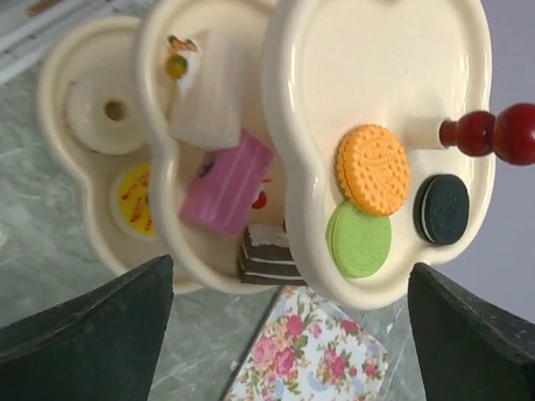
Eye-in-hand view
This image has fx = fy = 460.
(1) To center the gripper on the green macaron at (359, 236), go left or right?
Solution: Confirmed: right.
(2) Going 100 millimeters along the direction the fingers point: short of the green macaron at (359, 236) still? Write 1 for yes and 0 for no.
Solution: 0
